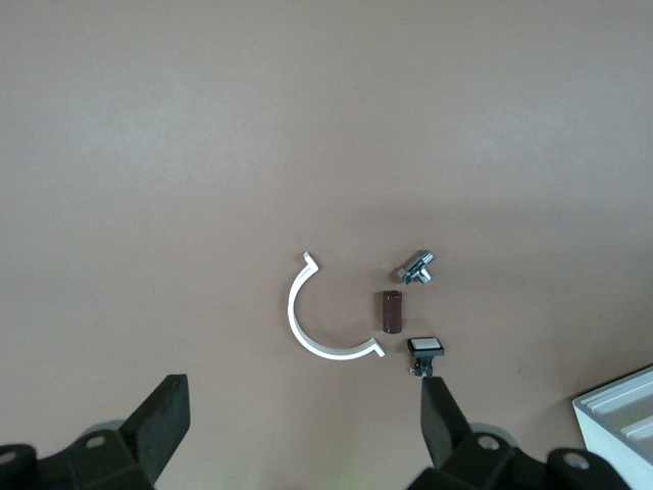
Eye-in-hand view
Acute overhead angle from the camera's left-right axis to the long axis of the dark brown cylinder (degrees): 90 deg
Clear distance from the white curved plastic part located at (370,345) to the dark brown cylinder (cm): 1.9 cm
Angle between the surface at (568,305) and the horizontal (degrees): 0 deg
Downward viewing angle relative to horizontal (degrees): 79 deg
